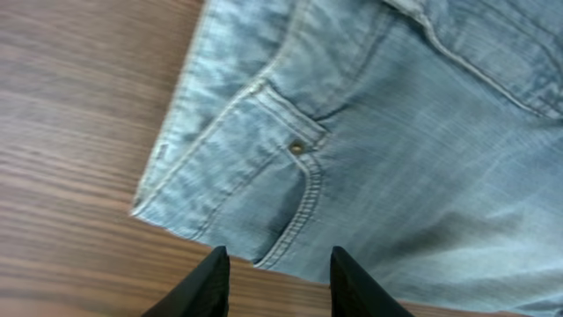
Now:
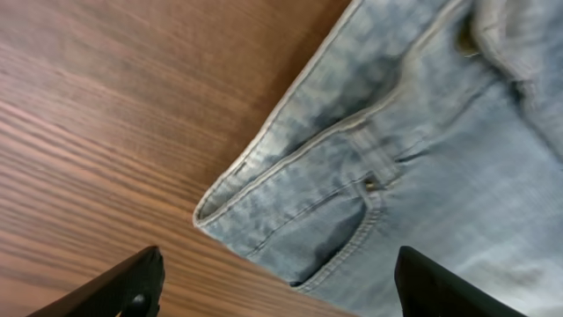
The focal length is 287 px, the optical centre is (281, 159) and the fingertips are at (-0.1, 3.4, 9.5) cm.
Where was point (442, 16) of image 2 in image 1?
out of view
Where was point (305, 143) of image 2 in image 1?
[217, 114]
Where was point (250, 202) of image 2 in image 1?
[180, 183]
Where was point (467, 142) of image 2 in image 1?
[387, 88]
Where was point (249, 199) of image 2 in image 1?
[177, 180]
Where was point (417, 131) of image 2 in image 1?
[326, 84]
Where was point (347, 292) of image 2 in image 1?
[311, 263]
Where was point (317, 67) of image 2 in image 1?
[206, 37]
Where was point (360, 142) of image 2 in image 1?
[268, 104]
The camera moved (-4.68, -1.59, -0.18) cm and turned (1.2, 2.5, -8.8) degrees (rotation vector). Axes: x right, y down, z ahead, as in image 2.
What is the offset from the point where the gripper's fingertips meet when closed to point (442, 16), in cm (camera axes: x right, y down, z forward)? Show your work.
Match in image 1: out of view, so can't triangulate
Estimated depth ≈ 12.4 cm
Right of the camera = (x − centre x) × depth ÷ focal length = (442 − 281) × 12.4 ÷ 287 = 7.0 cm
Down from the camera = (y − centre y) × depth ÷ focal length = (16 − 159) × 12.4 ÷ 287 = -6.2 cm
Offset = (right, down, depth) − fingertips = (7.0, -6.2, 12.4) − (-0.1, 3.4, 9.5) = (7.1, -9.6, 2.9) cm
Between the fingers? no
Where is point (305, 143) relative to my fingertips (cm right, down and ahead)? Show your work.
Match in image 1: (217, 114)
Lens distortion: small
Without the rotation = (217, 114) rotated by (-1.2, -2.5, 8.8) degrees = (211, 109)
Disparity in x = 211 − 305 = -94 px
Pixels from centre = 211 − 281 = -70 px
Depth = (focal length × move right − pixels from centre × move ahead) ÷ disparity = (287 × (-4.68) − (-70) × (-0.18)) ÷ (-94) = (-1343.16 − 12.6) ÷ (-94) = -1355.76 ÷ (-94) = 14.4 cm
Right of the camera = (x − centre x) × depth ÷ focal length = (305 − 281) × 14.4 ÷ 287 = 1.2 cm
Down from the camera = (y − centre y) × depth ÷ focal length = (143 − 159) × 14.4 ÷ 287 = -0.8 cm
Offset = (right, down, depth) − fingertips = (1.2, -0.8, 14.4) − (-0.1, 3.4, 9.5) = (1.3, -4.2, 4.9) cm
Between the fingers? no
